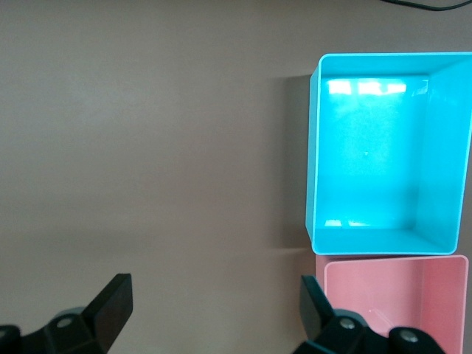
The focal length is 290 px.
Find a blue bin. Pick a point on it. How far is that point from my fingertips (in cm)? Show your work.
Where the fingertips would meet: at (219, 282), depth ~ 16.4 cm
Blue bin: at (389, 134), depth ~ 54.0 cm
Forward = object depth - fingertip depth = 54.0 - 16.4 = 37.6 cm
Right of the fingertips ~ 29.8 cm
Down from the fingertips ~ -14.3 cm
Straight-line distance = sqrt(forward**2 + right**2 + down**2) = sqrt(37.6**2 + 29.8**2 + (-14.3)**2) = 50.1 cm
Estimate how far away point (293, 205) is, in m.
0.56
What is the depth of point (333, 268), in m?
0.58
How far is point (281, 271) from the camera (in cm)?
58.3
